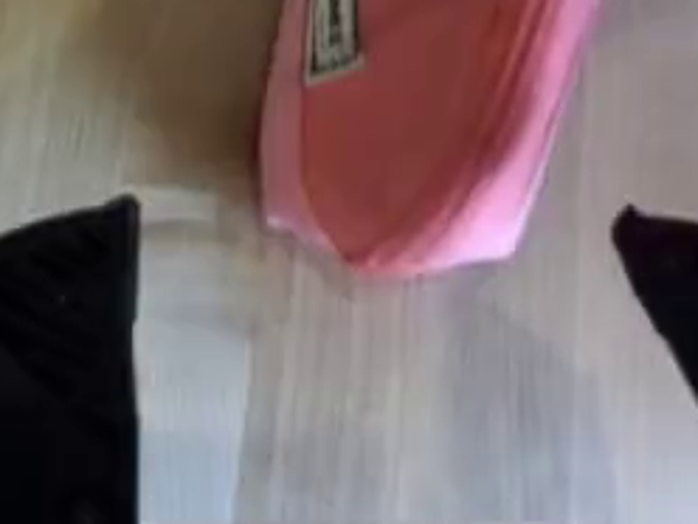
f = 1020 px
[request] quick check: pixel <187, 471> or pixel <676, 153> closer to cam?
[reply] pixel <187, 471>
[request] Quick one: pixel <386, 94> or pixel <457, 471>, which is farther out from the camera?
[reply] pixel <457, 471>
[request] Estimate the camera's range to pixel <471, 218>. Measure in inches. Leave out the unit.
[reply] 9.5
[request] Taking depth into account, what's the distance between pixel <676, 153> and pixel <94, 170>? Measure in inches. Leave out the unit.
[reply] 7.1
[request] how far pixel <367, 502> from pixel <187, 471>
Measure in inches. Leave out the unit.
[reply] 2.0
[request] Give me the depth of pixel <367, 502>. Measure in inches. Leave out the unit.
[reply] 11.7
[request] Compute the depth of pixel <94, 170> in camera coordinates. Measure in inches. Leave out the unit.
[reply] 11.8
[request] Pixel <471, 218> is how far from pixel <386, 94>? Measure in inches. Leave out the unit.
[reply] 1.5
